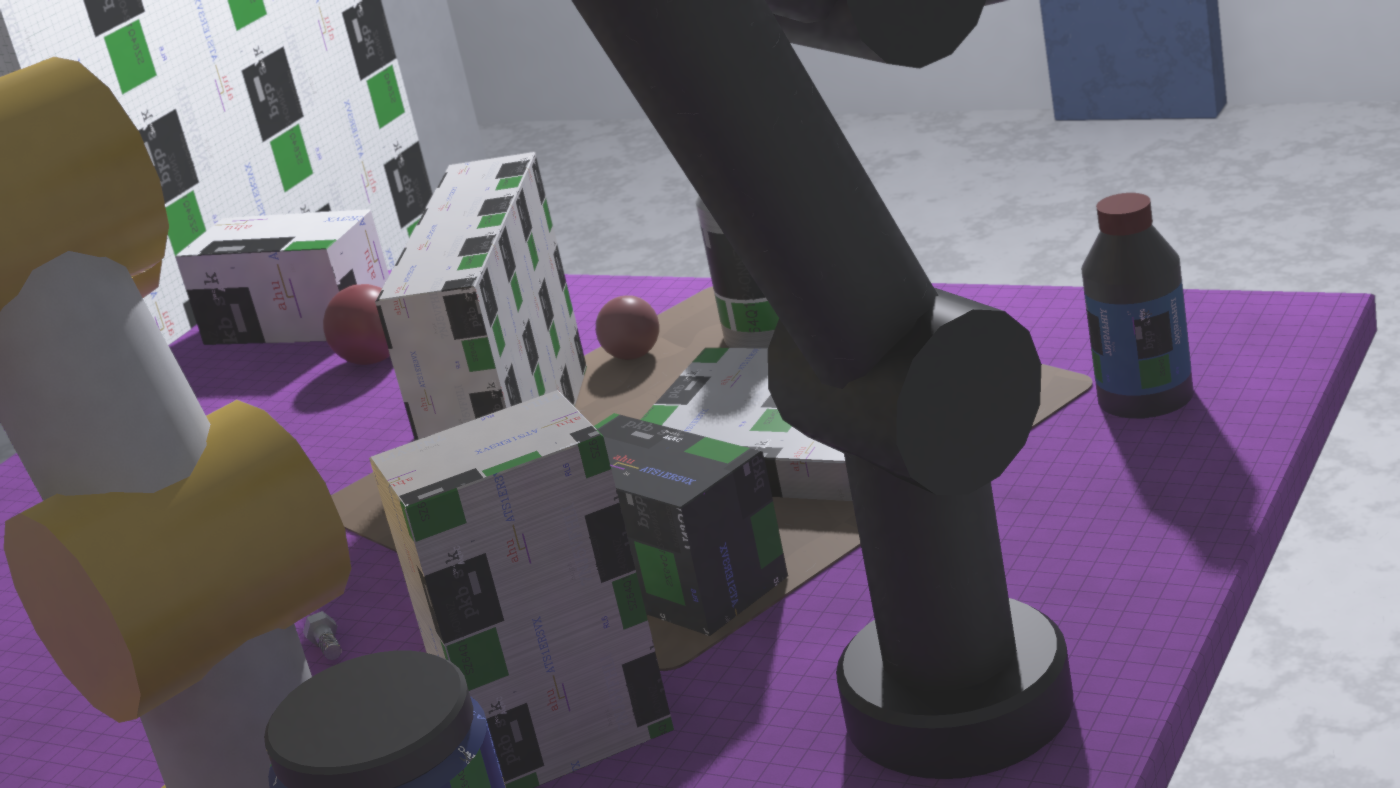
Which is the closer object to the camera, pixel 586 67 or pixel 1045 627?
pixel 1045 627

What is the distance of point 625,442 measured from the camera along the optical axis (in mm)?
1143

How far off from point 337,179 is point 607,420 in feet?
5.513

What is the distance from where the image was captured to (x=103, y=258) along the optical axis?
2.944ft

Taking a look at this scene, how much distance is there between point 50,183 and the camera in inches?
34.34

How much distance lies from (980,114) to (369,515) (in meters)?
2.762

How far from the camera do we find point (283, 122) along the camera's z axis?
8.771 feet

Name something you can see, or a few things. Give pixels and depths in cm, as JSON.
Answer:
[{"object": "box", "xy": [694, 521], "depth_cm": 107.5}, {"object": "bottle", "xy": [1136, 313], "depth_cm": 119.2}]

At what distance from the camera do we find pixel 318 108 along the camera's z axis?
2.731m

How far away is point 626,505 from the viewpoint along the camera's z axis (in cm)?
109.8

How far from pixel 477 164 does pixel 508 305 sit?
6.05 inches

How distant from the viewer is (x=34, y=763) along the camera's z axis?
112.0cm

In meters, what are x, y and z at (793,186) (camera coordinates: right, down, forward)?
(0.036, -0.080, 0.825)

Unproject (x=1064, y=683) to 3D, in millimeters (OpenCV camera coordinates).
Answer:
(165, 131, 968)

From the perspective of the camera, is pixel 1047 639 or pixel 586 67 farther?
pixel 586 67

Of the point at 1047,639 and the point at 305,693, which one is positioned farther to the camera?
the point at 1047,639

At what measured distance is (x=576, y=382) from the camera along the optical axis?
1.390m

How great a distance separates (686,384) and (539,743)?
1.178ft
